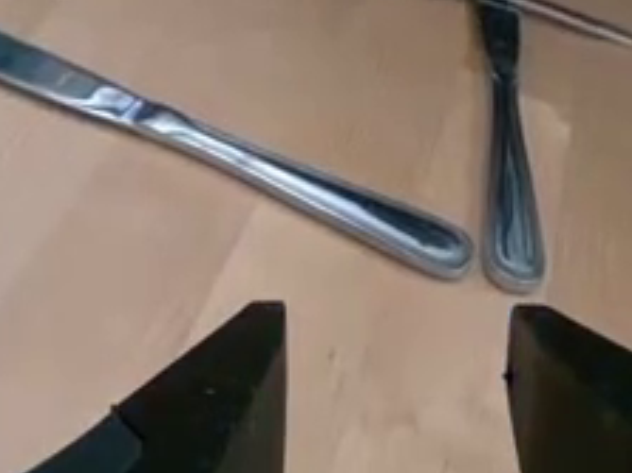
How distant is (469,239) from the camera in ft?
0.959

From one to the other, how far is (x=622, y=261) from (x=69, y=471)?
27.2 centimetres

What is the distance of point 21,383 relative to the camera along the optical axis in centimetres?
22.2

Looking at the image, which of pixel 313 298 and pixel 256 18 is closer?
pixel 313 298

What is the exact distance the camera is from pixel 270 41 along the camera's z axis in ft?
1.091

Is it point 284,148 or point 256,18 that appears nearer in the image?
point 284,148

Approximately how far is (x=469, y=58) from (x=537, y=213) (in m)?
0.081

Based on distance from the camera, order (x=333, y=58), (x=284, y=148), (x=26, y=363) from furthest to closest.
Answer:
(x=333, y=58) → (x=284, y=148) → (x=26, y=363)

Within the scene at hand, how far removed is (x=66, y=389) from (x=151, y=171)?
78 millimetres

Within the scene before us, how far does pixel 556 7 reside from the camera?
399mm

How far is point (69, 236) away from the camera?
25.3 centimetres

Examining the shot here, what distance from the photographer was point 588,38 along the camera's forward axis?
395mm

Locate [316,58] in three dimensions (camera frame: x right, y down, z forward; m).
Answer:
(0.000, -0.066, 0.334)

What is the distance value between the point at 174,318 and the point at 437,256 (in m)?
0.085

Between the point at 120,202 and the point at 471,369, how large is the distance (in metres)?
0.112

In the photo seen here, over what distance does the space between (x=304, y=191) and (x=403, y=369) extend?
2.52 inches

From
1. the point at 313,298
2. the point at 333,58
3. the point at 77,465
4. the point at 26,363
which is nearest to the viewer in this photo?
the point at 77,465

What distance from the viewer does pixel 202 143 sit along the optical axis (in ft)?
0.934

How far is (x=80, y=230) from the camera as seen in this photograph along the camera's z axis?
255 mm

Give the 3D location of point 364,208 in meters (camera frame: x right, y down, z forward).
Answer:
(0.015, -0.009, 0.287)

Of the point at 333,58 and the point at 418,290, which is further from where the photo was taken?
the point at 333,58

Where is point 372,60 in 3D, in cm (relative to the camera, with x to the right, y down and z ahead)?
(2.1, -6.6, 34.2)

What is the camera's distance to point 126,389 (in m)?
0.229
